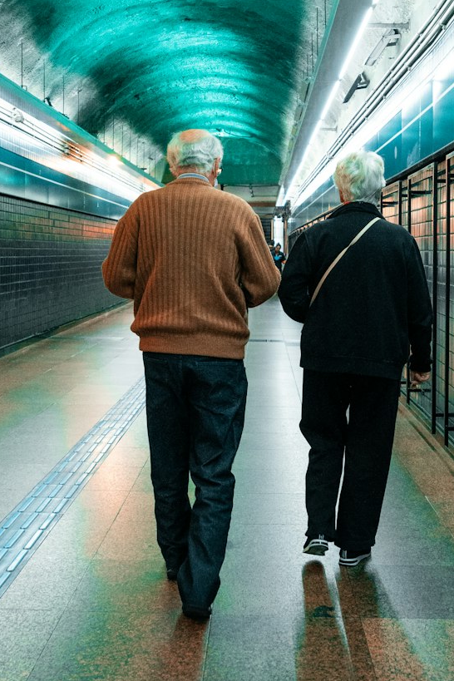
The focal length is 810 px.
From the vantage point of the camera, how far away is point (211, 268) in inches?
104

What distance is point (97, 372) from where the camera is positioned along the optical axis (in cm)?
814

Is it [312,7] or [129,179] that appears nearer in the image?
[312,7]

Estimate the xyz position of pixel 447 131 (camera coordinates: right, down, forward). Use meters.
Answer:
(1.47, -1.39, 5.24)

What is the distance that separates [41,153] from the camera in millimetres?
11017

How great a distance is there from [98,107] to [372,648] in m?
13.2

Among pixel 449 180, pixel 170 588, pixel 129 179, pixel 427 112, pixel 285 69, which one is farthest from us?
pixel 129 179

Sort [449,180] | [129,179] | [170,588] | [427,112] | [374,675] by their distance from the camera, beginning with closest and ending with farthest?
1. [374,675]
2. [170,588]
3. [449,180]
4. [427,112]
5. [129,179]

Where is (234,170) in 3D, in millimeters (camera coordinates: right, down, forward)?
(276, -6662, 31206)

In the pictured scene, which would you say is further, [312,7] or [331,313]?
[312,7]

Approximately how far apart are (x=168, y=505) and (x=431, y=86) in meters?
4.30

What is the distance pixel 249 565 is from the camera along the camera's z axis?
10.4 ft

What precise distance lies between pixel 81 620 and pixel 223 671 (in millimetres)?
549

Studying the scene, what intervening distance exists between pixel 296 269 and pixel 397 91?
16.9ft

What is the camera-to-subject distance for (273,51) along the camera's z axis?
1253cm

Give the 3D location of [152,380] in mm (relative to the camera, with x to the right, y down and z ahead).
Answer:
(-248, 128, 2740)

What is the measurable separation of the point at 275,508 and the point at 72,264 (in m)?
10.7

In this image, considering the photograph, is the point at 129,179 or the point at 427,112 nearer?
the point at 427,112

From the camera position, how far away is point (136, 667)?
2414 mm

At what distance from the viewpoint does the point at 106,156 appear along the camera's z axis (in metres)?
16.1

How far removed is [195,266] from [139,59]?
36.9ft

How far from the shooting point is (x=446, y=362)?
16.3ft

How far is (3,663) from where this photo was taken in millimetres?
2447
